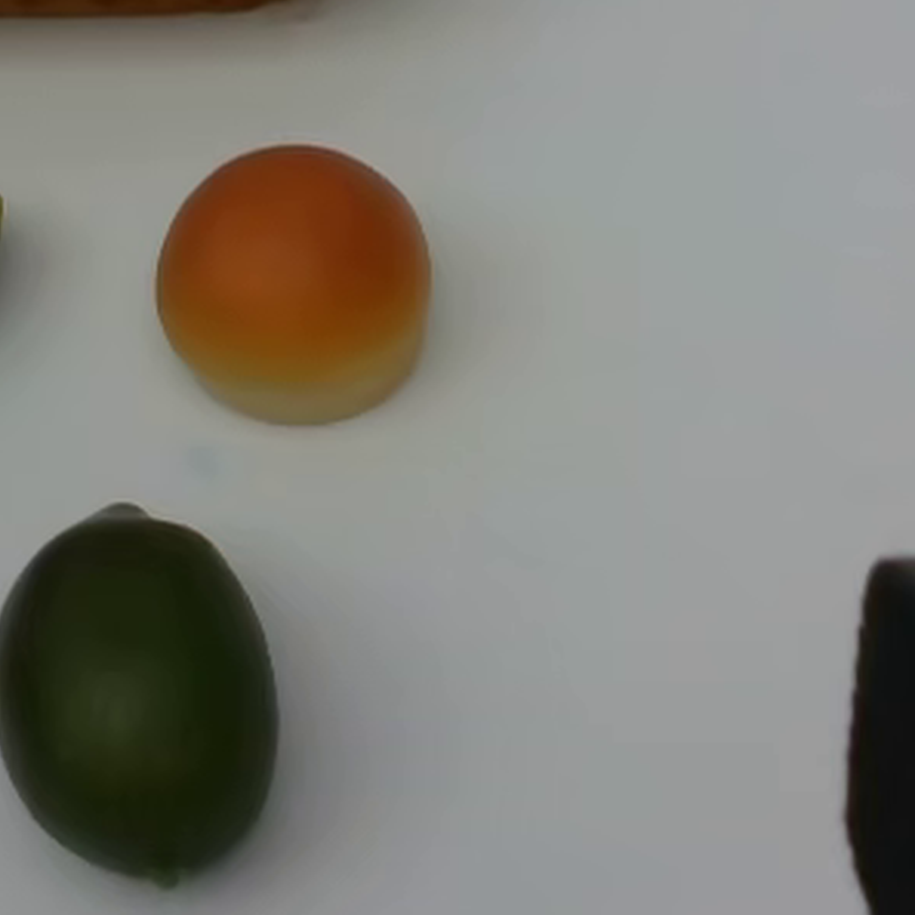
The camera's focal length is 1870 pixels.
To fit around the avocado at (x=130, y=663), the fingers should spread 5.5 centimetres.
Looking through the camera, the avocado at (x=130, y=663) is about 35.4 centimetres away.
